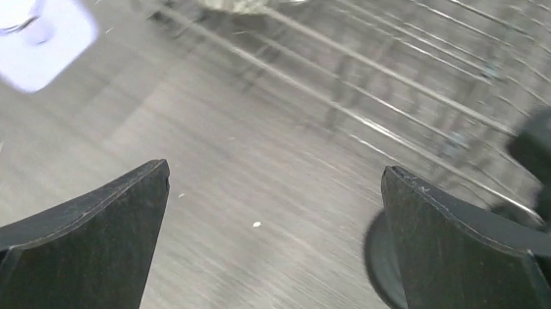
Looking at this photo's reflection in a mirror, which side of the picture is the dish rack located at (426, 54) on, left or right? Left
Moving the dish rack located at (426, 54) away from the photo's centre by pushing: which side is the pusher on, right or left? Left
